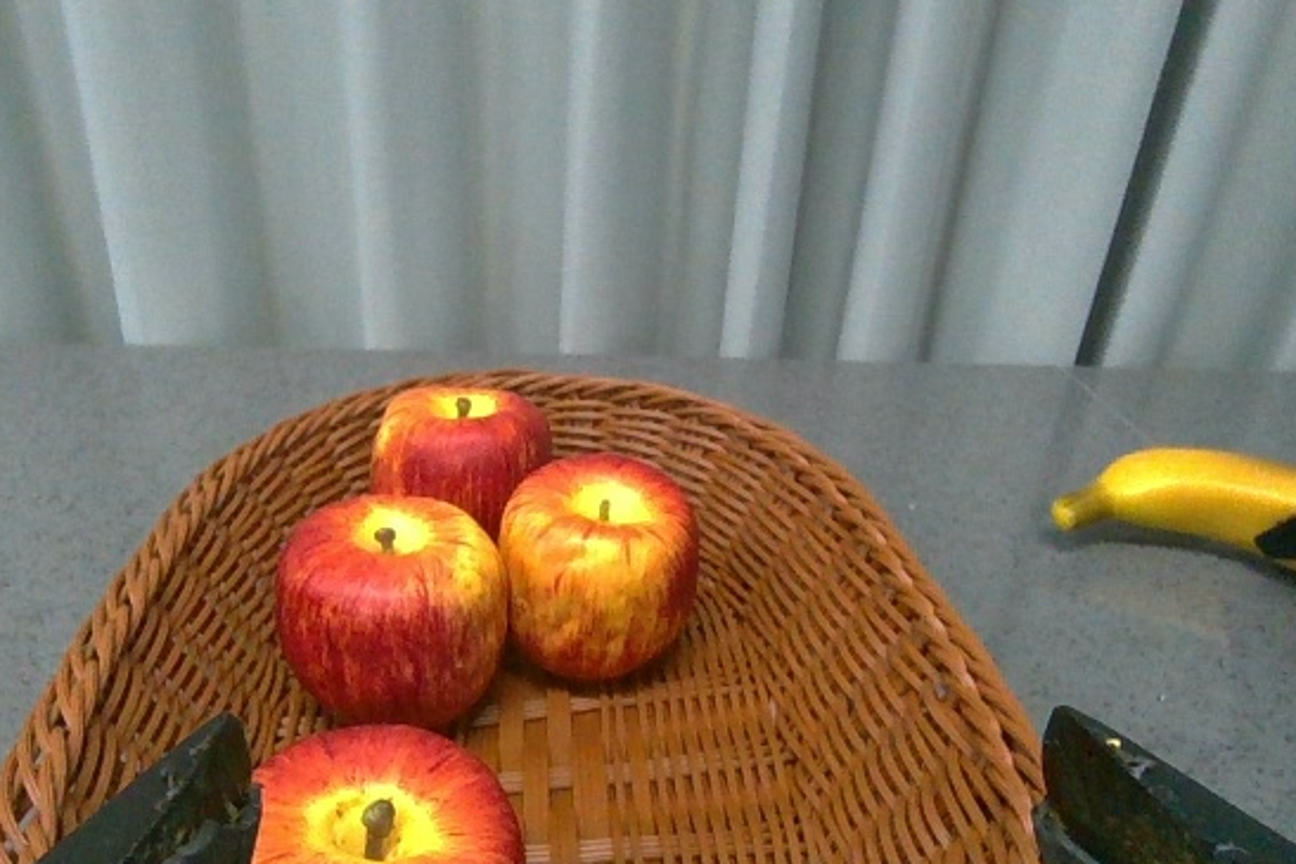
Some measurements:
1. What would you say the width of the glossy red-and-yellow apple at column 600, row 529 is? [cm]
Approximately 6.0 cm.
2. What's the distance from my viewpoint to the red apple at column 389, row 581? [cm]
It's roughly 26.4 cm from the lens.
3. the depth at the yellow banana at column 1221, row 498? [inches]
16.2 in, roughly.
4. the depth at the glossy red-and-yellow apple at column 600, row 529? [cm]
That's 29.2 cm.
